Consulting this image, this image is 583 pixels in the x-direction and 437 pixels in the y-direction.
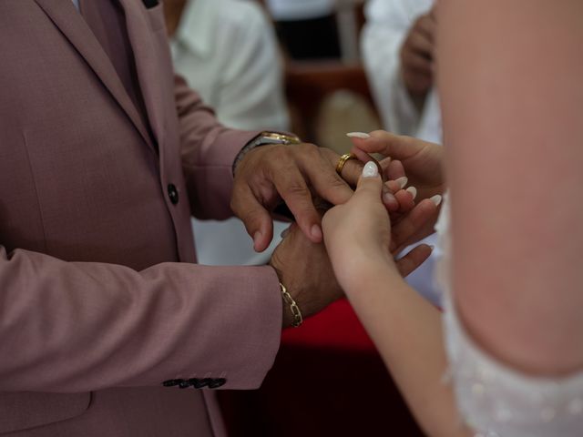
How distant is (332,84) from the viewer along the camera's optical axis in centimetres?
259

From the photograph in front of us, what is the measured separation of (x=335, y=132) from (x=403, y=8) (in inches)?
20.3

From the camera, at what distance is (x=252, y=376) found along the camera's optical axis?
82cm

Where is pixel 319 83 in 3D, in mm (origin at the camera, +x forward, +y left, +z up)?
(2602, -108, 526)

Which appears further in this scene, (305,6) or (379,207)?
(305,6)

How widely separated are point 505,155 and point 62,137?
519mm

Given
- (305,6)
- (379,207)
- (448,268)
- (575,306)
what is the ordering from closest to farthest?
(575,306), (448,268), (379,207), (305,6)

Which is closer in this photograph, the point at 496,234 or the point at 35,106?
the point at 496,234

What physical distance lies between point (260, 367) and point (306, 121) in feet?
6.33

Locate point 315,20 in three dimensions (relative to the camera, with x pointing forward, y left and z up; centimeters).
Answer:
(405, -15, 120)

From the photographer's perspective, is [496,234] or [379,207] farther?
[379,207]

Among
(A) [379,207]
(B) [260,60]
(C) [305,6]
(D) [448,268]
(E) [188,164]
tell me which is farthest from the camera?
(C) [305,6]

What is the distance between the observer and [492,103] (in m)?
0.46

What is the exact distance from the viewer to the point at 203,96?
2238 millimetres

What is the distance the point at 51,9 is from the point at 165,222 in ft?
0.97

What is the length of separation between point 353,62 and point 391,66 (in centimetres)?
187

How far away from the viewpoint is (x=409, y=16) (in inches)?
75.3

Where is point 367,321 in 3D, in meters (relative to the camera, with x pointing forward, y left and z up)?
(0.60, -0.07, -0.09)

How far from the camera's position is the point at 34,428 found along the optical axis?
796 mm

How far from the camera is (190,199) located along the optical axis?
3.68ft

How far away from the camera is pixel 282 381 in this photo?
4.71ft

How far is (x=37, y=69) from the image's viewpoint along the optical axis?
754 millimetres

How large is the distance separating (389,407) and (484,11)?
1079 mm
